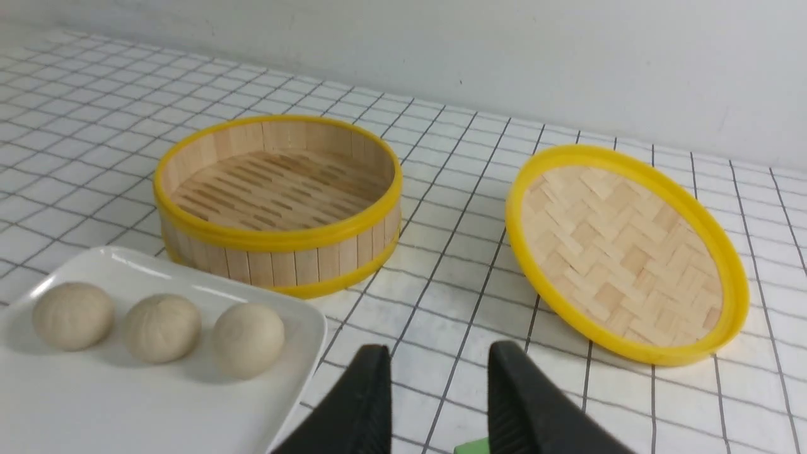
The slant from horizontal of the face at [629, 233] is 30 deg.
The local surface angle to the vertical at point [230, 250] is 3 deg.
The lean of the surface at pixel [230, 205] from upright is 84 deg.
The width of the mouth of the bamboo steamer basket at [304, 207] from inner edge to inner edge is 0.202 m.
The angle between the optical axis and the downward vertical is 54 deg.
